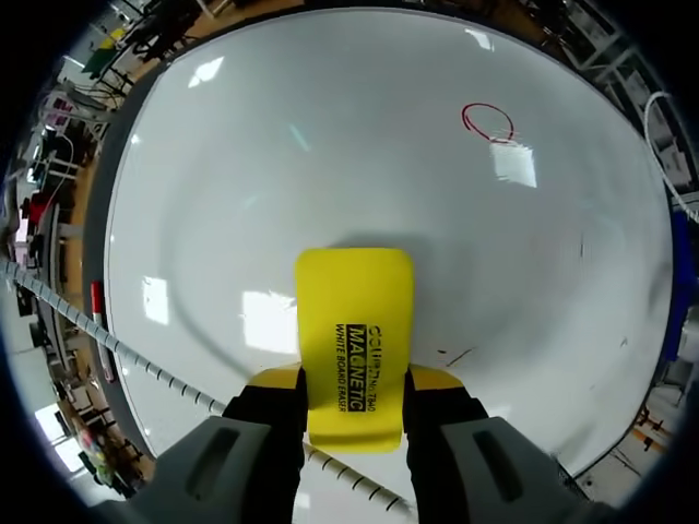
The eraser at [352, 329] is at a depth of 0.09 m.
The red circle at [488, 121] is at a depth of 0.11 m.
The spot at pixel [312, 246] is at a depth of 0.12 m.
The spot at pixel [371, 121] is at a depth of 0.12 m.
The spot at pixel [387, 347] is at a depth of 0.09 m.
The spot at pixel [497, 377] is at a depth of 0.12 m.
